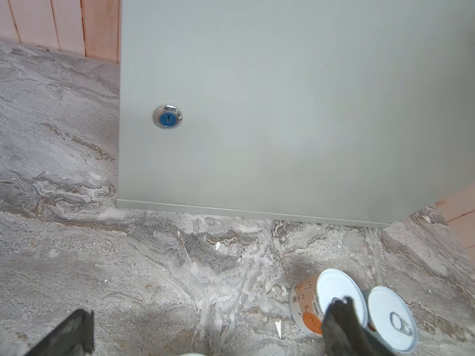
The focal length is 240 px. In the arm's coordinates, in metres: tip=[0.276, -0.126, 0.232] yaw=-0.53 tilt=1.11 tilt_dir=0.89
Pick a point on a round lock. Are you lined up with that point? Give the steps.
Round lock: at (166, 115)
Where the gripper would land if lowered vertically: (145, 352)
Offset right in the picture: about -0.020 m (as if seen from straight overhead; perspective puts the point's pixel right of the landing spot)
Offset up in the picture: about 0.160 m
Picture right, in the arm's axes = (cos(yaw), sin(yaw)) = (cos(-0.53), sin(-0.53)) = (0.863, -0.506)
Picture up, in the arm's axes = (-sin(yaw), cos(yaw)) = (0.506, 0.863)
Move = offset right * picture right + offset up * picture up = -0.020 * (0.863, -0.506) + 0.160 * (0.506, 0.863) = (0.064, 0.148) m
Target = tip + move = (0.276, -0.126) + (0.064, 0.148) = (0.340, 0.022) m
Distance to move = sqrt(0.064^2 + 0.148^2) = 0.161 m
Lined up (within 0.02 m)? 0.161 >= 0.02, so no
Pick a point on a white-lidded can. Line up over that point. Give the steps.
White-lidded can: at (391, 325)
Where the gripper would land if lowered vertically: (145, 352)
Offset right in the picture: about 0.309 m
Offset up in the picture: about 0.024 m
Picture right, in the arm's axes = (cos(yaw), sin(yaw)) = (cos(-0.53), sin(-0.53)) = (0.863, -0.506)
Picture up, in the arm's axes = (-sin(yaw), cos(yaw)) = (0.506, 0.863)
Move = offset right * picture right + offset up * picture up = 0.309 * (0.863, -0.506) + 0.024 * (0.506, 0.863) = (0.279, -0.136) m
Target = tip + move = (0.276, -0.126) + (0.279, -0.136) = (0.555, -0.262) m
Distance to move = sqrt(0.279^2 + (-0.136)^2) = 0.310 m
Lined up before moving (within 0.02 m)? 0.310 >= 0.02, so no
